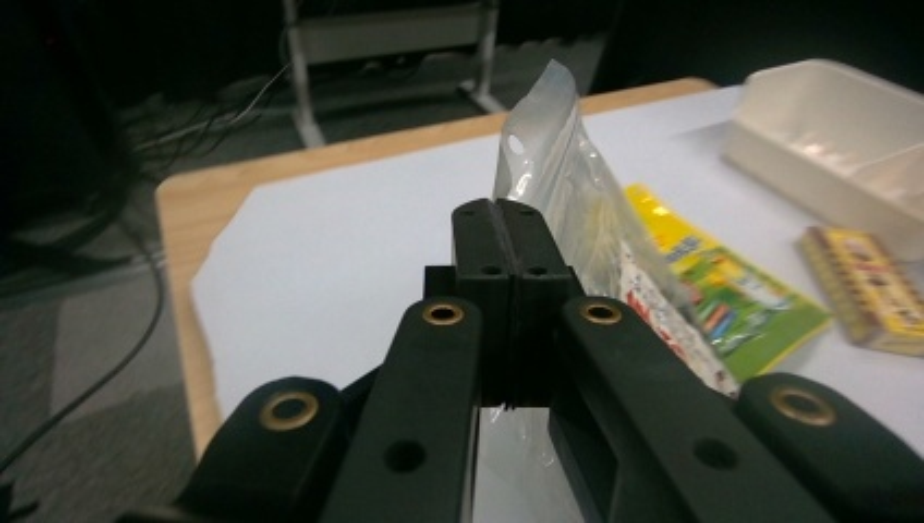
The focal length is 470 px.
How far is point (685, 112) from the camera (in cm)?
63.4
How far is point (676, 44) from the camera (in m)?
1.368
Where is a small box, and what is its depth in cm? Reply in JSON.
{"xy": [877, 303], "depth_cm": 36.0}
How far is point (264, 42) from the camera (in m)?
1.926
